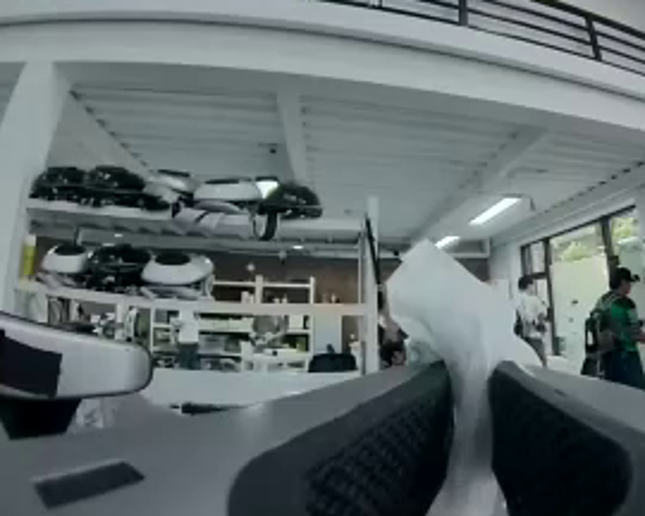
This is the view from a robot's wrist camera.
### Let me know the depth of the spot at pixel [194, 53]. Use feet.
about 6.7 ft

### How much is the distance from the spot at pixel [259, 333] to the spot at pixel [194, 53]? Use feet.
about 14.8 ft

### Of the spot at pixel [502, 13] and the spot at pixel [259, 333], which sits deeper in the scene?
the spot at pixel [259, 333]

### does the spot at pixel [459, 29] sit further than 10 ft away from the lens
no

